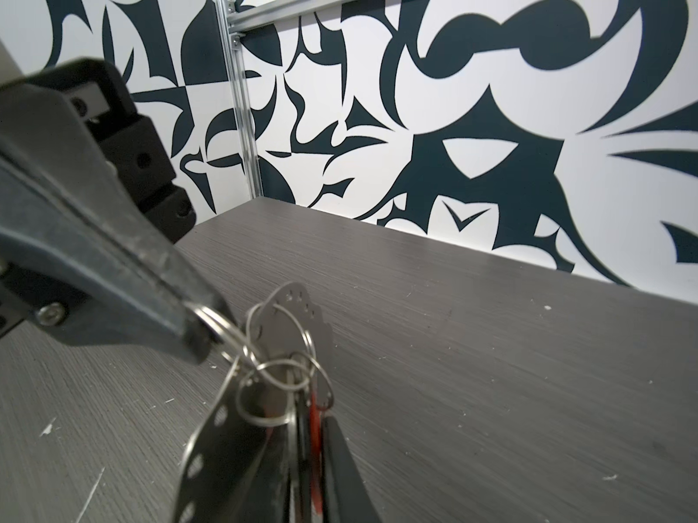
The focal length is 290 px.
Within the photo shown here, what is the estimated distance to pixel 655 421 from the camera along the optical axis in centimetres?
31.2

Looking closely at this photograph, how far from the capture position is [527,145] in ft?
1.605

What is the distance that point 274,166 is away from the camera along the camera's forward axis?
0.788 meters

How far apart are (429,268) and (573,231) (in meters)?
0.217

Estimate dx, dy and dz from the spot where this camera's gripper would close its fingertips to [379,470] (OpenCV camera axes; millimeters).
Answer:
(37, 119, 167)

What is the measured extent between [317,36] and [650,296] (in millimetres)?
683

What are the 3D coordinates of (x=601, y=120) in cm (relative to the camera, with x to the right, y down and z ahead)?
(33.1, -17.6, 44.3)

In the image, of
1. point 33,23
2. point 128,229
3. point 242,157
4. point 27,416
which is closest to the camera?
point 128,229

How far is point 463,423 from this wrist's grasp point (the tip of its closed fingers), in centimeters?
25.7

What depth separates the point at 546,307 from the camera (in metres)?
0.450

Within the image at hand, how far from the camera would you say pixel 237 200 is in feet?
2.746

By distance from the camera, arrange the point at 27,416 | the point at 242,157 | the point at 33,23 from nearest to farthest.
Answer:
the point at 27,416 → the point at 33,23 → the point at 242,157

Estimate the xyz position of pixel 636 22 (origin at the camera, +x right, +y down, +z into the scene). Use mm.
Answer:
(330, -259, 393)

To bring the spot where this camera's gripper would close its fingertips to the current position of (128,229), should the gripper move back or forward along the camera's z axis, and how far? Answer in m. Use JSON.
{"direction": "back", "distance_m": 0.036}

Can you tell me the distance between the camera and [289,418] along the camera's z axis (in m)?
0.074

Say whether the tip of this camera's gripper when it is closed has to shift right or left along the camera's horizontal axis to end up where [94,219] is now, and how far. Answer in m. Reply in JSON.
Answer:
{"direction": "left", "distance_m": 0.043}

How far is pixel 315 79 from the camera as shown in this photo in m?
0.626

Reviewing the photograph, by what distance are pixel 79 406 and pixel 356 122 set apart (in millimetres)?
620

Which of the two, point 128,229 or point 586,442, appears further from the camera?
point 586,442

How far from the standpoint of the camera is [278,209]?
77.4 centimetres

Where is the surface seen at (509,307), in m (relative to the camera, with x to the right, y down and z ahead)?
(0.222, 0.062, 0.449)

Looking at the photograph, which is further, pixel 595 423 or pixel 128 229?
pixel 595 423

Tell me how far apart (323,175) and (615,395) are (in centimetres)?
59.6

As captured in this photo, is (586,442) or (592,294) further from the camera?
(592,294)

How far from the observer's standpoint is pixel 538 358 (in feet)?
1.216

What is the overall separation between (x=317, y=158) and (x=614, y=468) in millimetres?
651

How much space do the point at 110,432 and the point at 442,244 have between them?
0.579 m
